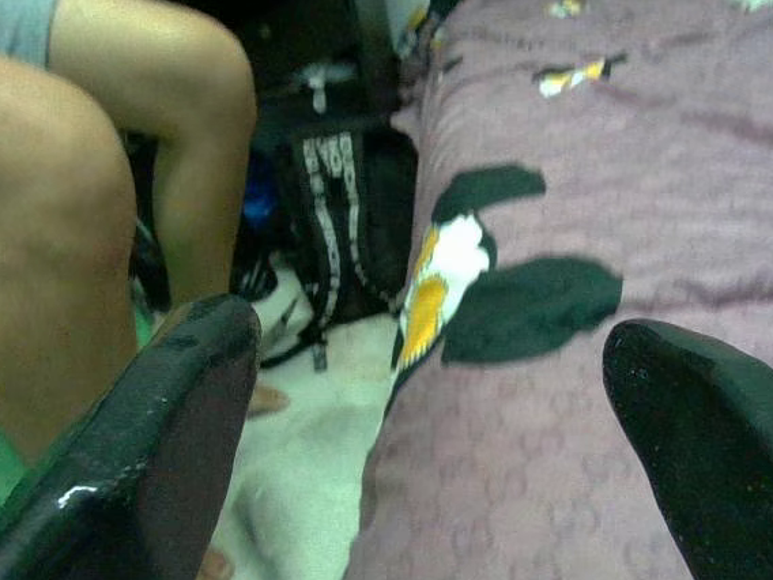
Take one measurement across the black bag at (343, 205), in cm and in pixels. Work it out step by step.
Real size ≈ 36.7 cm
Endpoints: (334, 324), (350, 119)
Size in the image = √((350 − 334)² + (324 − 119)²) = 206 px
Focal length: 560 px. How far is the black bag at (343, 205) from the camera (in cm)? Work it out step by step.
Distance from the camera = focal length × real size ÷ size in the image = 560 × 36.7 ÷ 206 = 99.8 cm
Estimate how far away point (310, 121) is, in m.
1.05
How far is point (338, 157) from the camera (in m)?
0.97
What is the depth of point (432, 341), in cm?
31.0
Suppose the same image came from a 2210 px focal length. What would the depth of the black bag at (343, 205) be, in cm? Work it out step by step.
Distance from the camera = focal length × real size ÷ size in the image = 2210 × 36.7 ÷ 206 = 393.7 cm
